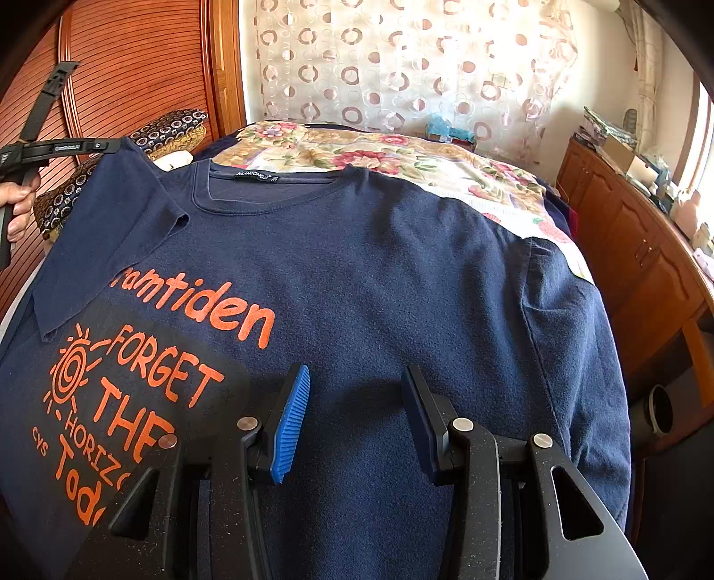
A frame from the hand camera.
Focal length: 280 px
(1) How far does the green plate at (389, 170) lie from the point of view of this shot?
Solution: not visible
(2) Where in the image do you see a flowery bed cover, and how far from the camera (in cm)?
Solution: (402, 156), 96.2 centimeters
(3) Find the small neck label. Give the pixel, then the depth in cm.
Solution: (255, 174), 26.8 centimeters
